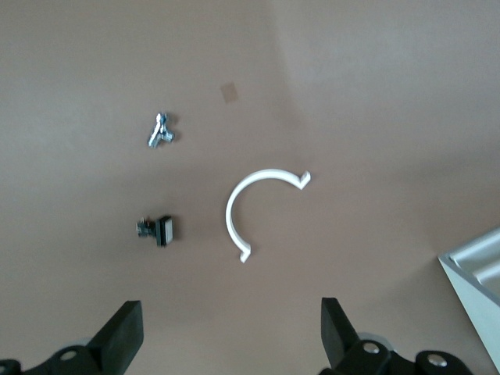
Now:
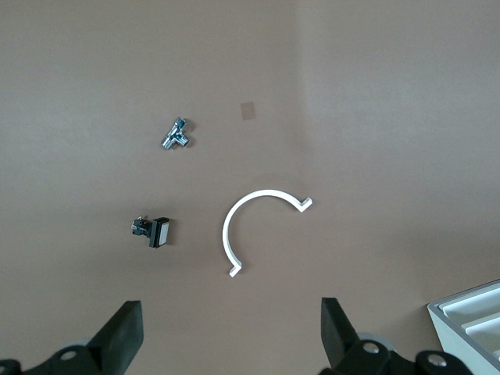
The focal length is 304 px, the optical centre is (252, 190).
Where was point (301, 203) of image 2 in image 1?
[300, 179]
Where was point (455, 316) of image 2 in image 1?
[466, 265]
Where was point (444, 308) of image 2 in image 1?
[456, 258]
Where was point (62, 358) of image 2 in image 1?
on the gripper
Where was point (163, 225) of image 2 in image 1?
[166, 223]
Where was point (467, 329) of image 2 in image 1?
[479, 277]
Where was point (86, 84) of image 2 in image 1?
[56, 93]
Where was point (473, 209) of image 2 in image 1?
[477, 156]
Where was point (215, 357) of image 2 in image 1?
[240, 335]
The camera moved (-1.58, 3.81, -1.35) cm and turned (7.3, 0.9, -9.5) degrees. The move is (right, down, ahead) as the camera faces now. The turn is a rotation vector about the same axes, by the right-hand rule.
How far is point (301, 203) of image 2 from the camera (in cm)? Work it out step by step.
Same point in image 1: (300, 179)
Lens distortion: small
With the camera's turn undone = (300, 179) rotated by (-7.3, -0.9, 9.5) degrees = (293, 225)
Parallax in y = 225 - 203 = 22 px
Pixels from centre = 225 - 190 = 35 px
Depth = (focal length · move down - pixels from centre · move ahead) / parallax = (304 · 3.81 - 35 · (-1.35)) / 22 = (1158.24 - (-47.25)) / 22 = 1205.49 / 22 = 54.8 cm
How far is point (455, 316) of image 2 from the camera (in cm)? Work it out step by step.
Same point in image 1: (466, 265)
Lens distortion: small
With the camera's turn undone = (466, 265) rotated by (-7.3, -0.9, 9.5) degrees = (450, 342)
Parallax in y = 342 - 316 = 26 px
Pixels from centre = 342 - 190 = 152 px
Depth = (focal length · move down - pixels from centre · move ahead) / parallax = (304 · 3.81 - 152 · (-1.35)) / 26 = (1158.24 - (-205.2)) / 26 = 1363.44 / 26 = 52.4 cm
